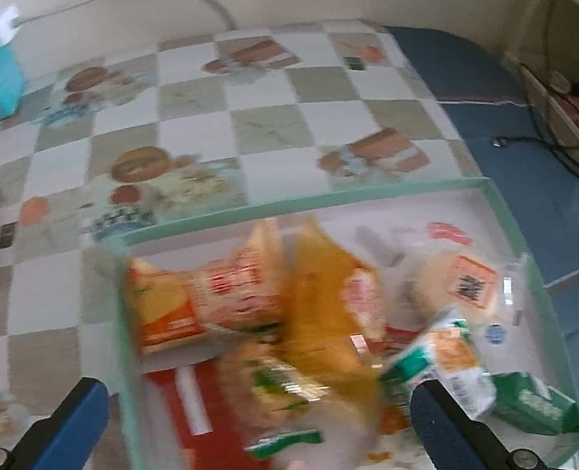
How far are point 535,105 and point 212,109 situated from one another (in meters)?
0.423

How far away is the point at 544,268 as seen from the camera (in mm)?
269

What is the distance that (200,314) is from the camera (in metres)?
0.192

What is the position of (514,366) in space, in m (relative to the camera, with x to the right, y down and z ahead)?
(0.171, 0.091, 0.221)

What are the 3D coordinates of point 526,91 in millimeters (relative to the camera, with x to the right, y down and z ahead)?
(339, -212, 408)

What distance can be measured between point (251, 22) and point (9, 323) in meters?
0.422

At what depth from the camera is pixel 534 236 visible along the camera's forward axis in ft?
0.932

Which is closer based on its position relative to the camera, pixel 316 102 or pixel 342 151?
pixel 342 151

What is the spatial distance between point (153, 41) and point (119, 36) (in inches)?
1.69

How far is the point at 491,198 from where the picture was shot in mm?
270

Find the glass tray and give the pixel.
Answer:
(132, 366)

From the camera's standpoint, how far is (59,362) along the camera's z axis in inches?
7.81

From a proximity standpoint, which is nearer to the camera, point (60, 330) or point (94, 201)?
point (60, 330)

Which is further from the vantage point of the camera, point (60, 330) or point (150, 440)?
point (60, 330)

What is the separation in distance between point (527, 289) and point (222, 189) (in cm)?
25.3

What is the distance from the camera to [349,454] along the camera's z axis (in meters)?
0.187

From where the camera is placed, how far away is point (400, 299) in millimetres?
234

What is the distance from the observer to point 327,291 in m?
0.182
